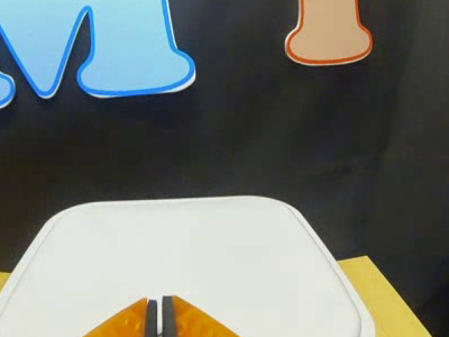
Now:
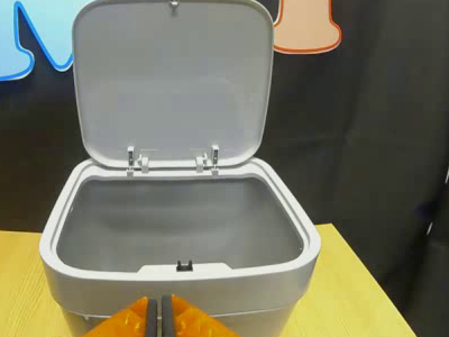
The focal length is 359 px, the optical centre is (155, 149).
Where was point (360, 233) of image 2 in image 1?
[398, 263]
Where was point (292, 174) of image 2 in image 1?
[320, 203]
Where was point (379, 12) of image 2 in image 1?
[410, 12]
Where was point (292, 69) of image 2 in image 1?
[318, 83]
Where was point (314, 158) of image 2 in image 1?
[347, 184]
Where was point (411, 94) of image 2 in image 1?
out of view
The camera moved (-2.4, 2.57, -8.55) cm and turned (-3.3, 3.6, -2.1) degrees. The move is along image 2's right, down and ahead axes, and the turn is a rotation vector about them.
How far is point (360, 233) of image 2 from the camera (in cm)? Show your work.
Same point in image 1: (398, 263)
Lens distortion: too large to triangulate
Depth ≈ 65.7 cm
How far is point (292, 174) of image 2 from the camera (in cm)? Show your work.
Same point in image 1: (320, 203)
Lens distortion: too large to triangulate
Depth ≈ 63.2 cm
